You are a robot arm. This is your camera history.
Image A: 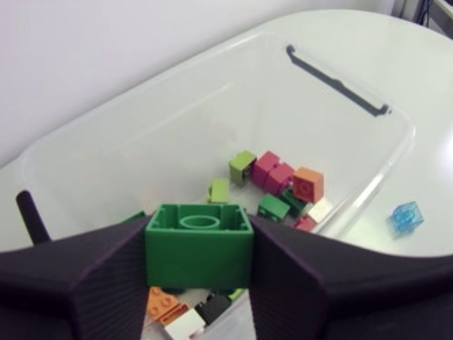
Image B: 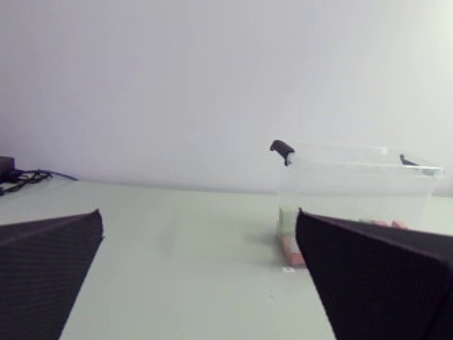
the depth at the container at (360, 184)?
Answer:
42.1 cm
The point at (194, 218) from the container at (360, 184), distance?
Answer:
34.6 cm
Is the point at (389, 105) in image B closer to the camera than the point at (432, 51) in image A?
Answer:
Nope
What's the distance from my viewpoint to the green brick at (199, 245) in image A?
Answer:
9.1 cm
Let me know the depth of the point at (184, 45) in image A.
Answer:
55.5 cm
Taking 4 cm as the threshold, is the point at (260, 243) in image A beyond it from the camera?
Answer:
Yep
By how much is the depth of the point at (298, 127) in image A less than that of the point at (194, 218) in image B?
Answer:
28.8 cm
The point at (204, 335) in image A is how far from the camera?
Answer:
13.6 cm
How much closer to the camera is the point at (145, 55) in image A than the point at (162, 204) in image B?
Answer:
18.6 cm
